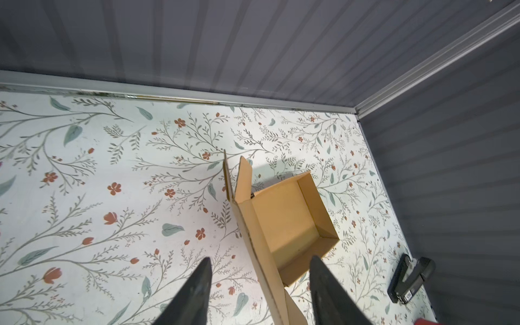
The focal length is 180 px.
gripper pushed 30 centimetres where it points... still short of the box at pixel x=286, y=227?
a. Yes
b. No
b.
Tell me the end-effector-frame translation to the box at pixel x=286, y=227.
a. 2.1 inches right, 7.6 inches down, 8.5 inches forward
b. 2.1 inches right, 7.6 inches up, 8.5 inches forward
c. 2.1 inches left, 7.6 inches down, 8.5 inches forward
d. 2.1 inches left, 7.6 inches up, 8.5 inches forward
a.
